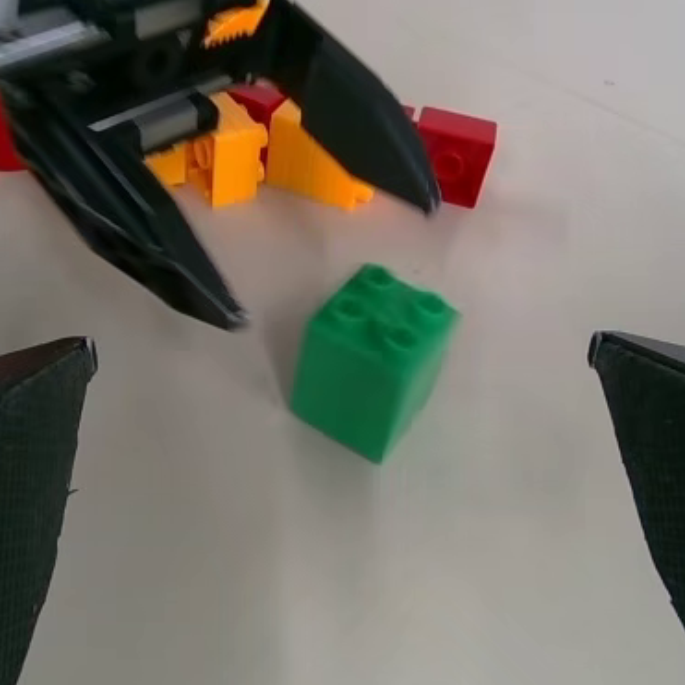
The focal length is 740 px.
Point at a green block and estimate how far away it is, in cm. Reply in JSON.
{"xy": [372, 360], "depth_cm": 18.2}
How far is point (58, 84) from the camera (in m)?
0.17
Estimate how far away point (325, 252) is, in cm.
26.1
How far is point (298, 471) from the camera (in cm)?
19.4
